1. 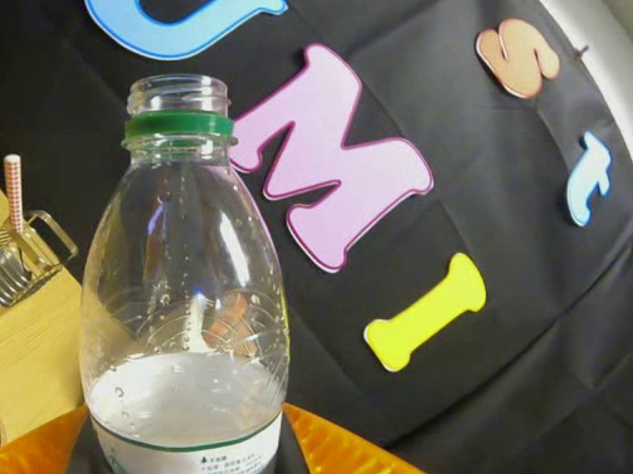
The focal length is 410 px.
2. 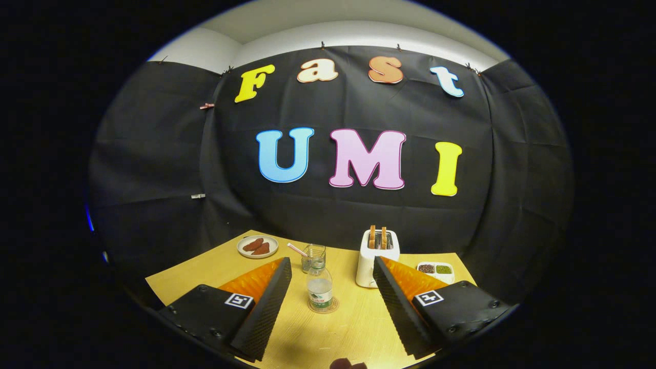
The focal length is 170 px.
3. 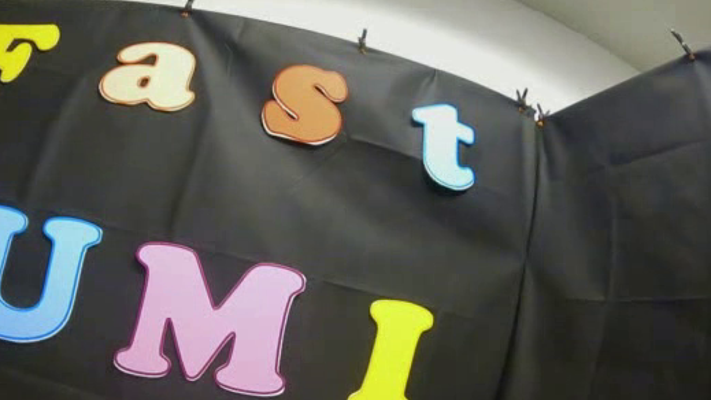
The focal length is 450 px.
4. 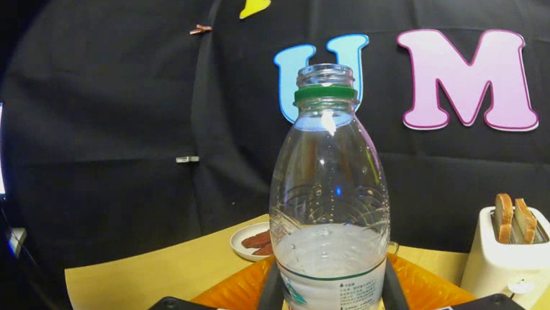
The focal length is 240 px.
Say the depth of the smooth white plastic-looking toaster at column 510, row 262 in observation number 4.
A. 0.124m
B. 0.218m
A.
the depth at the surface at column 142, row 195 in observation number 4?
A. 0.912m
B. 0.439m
A.
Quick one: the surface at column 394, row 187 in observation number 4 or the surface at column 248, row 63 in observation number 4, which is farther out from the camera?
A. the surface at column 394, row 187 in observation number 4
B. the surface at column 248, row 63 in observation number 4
B.
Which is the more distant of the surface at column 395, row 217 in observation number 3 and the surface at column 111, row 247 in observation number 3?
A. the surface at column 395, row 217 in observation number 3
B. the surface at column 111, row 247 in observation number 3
A.
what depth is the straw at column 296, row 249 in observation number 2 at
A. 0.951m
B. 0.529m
B.
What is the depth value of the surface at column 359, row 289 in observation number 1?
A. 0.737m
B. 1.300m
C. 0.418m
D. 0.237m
A.
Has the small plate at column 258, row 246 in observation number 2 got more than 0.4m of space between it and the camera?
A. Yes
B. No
A.
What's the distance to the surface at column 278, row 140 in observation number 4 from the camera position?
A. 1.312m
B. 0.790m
B.
